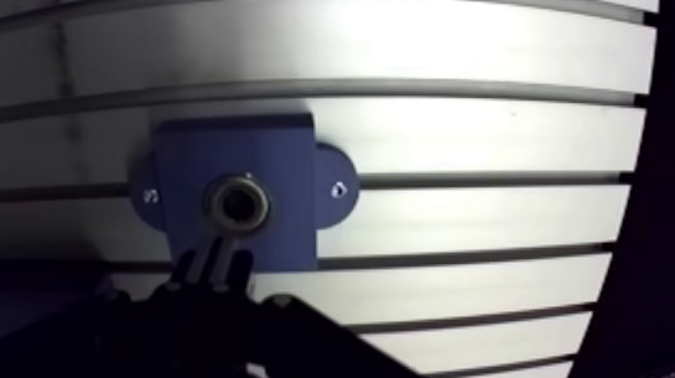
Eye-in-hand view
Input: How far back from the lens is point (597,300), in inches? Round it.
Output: ~12 in
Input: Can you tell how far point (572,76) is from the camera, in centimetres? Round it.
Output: ~23 cm
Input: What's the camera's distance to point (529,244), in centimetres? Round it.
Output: ~27 cm
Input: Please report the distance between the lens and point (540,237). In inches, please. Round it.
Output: ~11 in
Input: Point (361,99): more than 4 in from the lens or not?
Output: yep
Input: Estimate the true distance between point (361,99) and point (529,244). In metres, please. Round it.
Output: ~0.14 m
